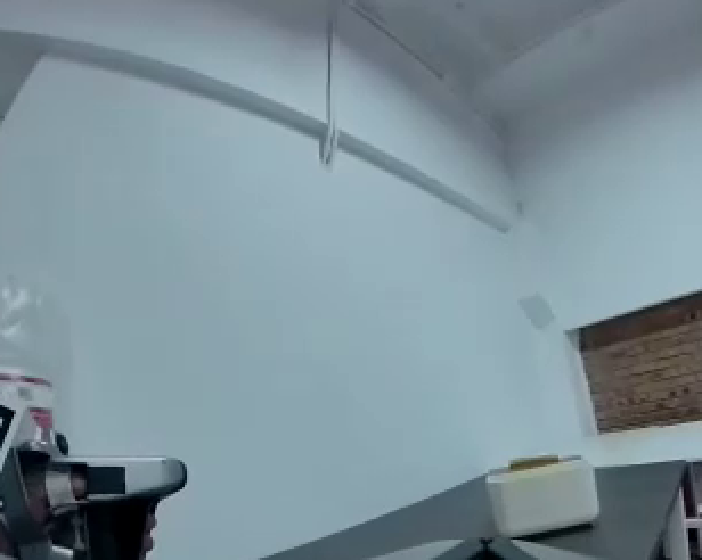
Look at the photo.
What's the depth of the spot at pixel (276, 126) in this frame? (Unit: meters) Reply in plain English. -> From the lens, the spot at pixel (276, 126) is about 1.327 meters away.
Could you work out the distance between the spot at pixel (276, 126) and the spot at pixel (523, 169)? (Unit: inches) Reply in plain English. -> The estimated distance from the spot at pixel (523, 169) to the spot at pixel (276, 126) is 66.0 inches.
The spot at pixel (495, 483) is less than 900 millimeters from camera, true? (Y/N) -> Y
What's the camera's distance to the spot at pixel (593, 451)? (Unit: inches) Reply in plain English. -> The spot at pixel (593, 451) appears at a camera distance of 39.0 inches.
